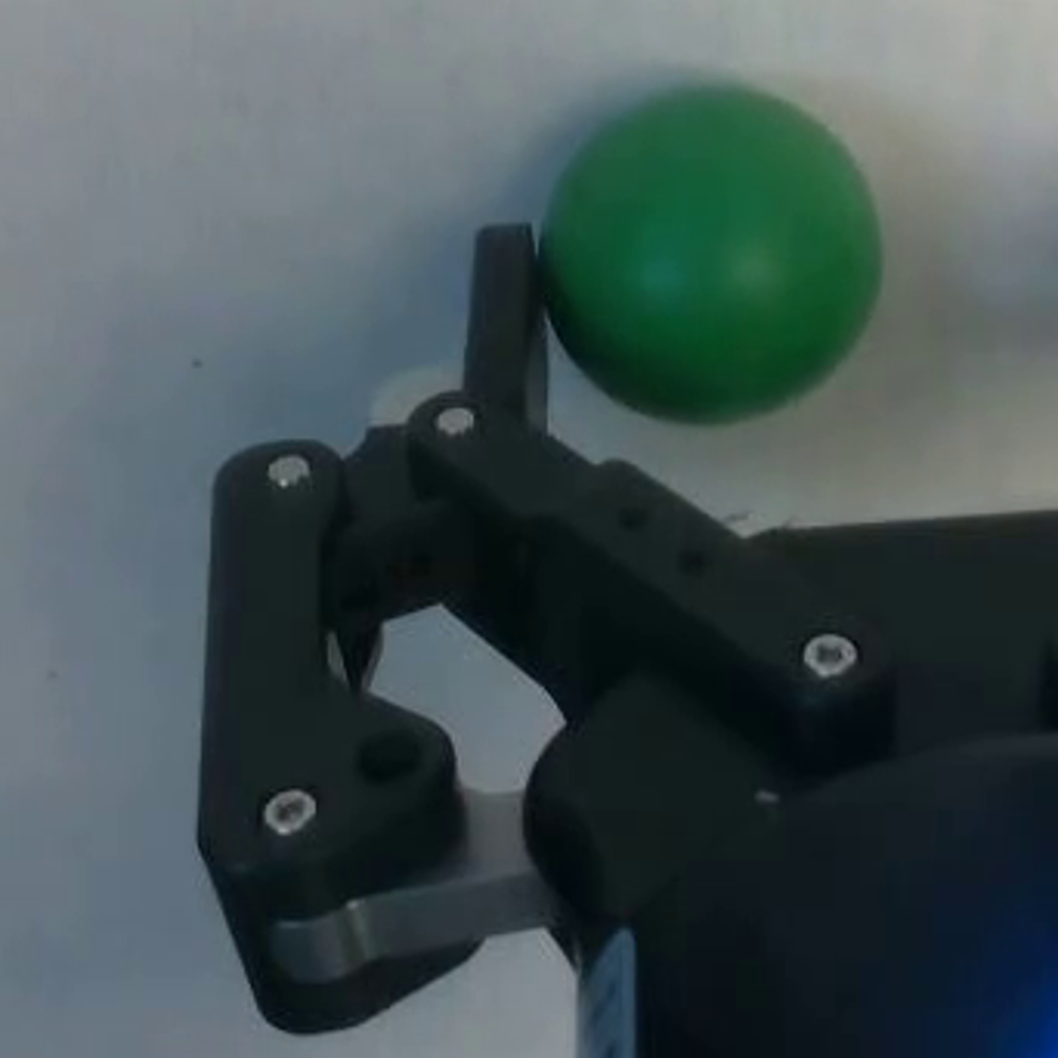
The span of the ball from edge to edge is 4.2 centimeters.
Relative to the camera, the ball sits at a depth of 22.1 centimeters.
